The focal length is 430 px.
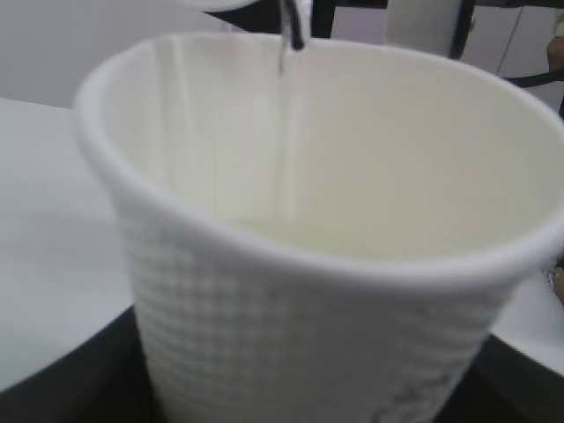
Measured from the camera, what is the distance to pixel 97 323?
0.796 feet

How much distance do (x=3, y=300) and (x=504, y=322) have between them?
31.5 centimetres

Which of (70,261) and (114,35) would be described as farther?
(114,35)

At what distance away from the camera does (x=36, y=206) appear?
332 mm

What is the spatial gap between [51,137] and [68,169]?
7.0 centimetres

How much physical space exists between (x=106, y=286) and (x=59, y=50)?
1.428 feet

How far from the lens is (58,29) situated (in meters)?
0.566

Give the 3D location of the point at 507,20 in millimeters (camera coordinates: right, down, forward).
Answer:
(457, -358, 889)

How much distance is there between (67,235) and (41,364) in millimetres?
109

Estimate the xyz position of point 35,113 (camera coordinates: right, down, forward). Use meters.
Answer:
(-0.270, -0.092, 0.479)

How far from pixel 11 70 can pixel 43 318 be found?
452 mm

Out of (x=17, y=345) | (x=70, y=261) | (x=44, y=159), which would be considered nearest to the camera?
(x=17, y=345)

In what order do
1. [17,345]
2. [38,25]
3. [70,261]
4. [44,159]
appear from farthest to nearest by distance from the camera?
1. [38,25]
2. [44,159]
3. [70,261]
4. [17,345]

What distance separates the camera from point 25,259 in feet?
0.909

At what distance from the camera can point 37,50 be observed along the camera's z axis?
22.31 inches

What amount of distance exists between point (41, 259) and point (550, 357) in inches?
12.97

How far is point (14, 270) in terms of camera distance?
26.6cm

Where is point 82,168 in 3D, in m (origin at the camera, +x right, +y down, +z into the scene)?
(-0.178, -0.025, 0.390)

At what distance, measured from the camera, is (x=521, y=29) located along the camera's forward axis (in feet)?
2.854

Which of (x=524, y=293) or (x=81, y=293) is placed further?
(x=524, y=293)

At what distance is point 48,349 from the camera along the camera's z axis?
0.225m

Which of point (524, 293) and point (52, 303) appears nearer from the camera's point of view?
point (52, 303)

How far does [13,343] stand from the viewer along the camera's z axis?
0.225 m
